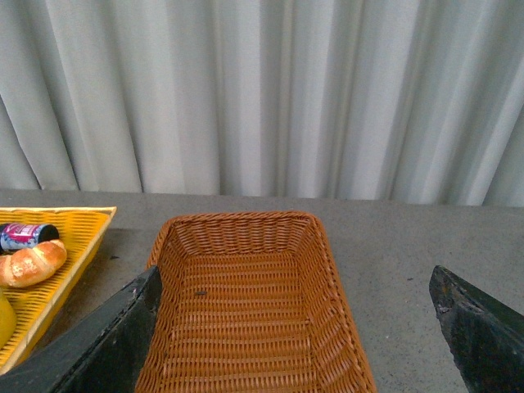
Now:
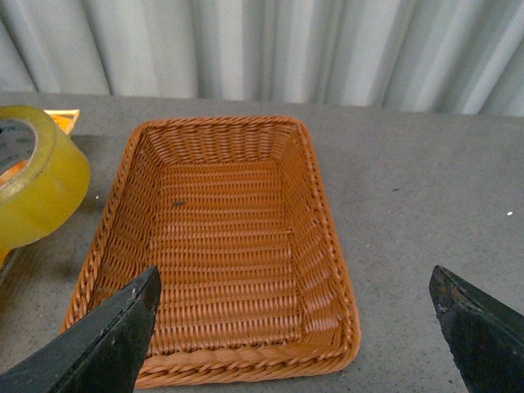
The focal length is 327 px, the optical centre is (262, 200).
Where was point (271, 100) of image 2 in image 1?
[286, 195]
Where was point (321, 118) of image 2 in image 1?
[333, 211]
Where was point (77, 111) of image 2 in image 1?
[114, 208]
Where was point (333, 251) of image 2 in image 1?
[352, 341]
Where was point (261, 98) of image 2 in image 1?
[277, 194]
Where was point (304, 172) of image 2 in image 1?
[319, 263]
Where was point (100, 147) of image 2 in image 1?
[129, 240]
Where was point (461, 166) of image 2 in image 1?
[472, 255]
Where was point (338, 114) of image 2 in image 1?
[349, 207]
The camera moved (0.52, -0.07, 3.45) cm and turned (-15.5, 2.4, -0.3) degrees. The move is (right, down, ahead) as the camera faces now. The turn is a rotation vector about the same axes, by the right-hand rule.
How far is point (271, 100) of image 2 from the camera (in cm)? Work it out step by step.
In image 1: (286, 195)
Lens distortion: small
Without the rotation = (286, 195) rotated by (15.5, -2.4, 0.3) degrees = (273, 104)
Parallax in y = 104 − 100 = 4 px, too small to triangulate
Estimated depth ≈ 67.4 cm
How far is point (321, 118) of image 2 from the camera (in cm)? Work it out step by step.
In image 1: (333, 211)
Lens distortion: small
Without the rotation = (333, 211) rotated by (15.5, -2.4, 0.3) degrees = (321, 122)
Parallax in y = 122 − 118 = 4 px, too small to triangulate
Estimated depth ≈ 61.8 cm
